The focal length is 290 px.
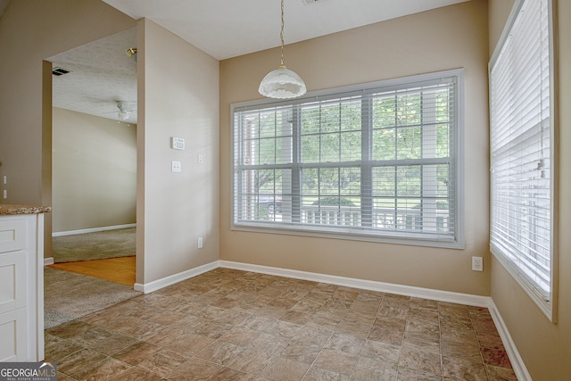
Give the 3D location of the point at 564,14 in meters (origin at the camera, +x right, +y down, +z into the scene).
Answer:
(1.08, -0.68, 1.13)

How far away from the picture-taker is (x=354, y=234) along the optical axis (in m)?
3.02

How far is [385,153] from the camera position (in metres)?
2.87

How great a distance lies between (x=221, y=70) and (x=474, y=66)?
9.36 ft

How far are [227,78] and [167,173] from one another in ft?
5.10

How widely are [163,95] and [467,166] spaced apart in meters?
3.01

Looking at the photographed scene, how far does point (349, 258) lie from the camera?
306 cm

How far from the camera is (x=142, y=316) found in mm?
2346

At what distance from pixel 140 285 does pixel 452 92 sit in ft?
11.4

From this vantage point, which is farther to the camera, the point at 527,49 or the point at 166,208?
the point at 166,208

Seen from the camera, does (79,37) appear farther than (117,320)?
Yes

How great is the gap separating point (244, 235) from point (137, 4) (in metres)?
2.62

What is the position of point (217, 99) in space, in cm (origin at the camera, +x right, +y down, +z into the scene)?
(-90, -120, 382)

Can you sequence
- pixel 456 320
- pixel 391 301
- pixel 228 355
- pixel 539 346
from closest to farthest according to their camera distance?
pixel 539 346, pixel 228 355, pixel 456 320, pixel 391 301

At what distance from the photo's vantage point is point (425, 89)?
272cm

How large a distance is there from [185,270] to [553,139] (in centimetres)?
330

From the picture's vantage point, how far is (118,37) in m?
3.20

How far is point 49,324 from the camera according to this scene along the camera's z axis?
219 centimetres

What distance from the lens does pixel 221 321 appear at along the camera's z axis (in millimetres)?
2268

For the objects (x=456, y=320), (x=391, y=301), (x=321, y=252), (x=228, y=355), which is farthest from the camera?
(x=321, y=252)

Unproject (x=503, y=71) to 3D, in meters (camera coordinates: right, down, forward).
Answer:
(1.53, -0.83, 2.04)

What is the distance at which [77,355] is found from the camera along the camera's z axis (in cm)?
178

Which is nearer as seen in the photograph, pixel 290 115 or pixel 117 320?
pixel 117 320
